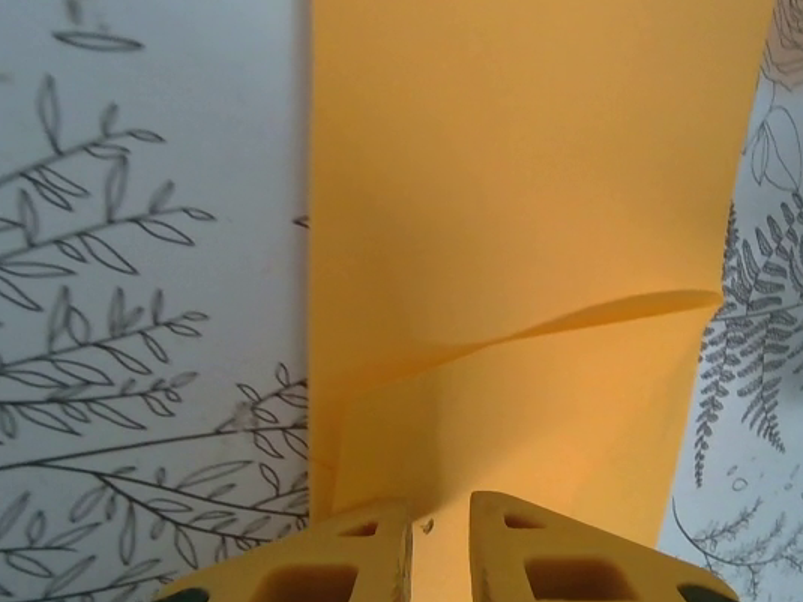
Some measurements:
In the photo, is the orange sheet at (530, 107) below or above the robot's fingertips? Above.
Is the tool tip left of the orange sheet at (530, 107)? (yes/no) Yes.
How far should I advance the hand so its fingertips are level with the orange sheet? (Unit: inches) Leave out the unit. 1.1
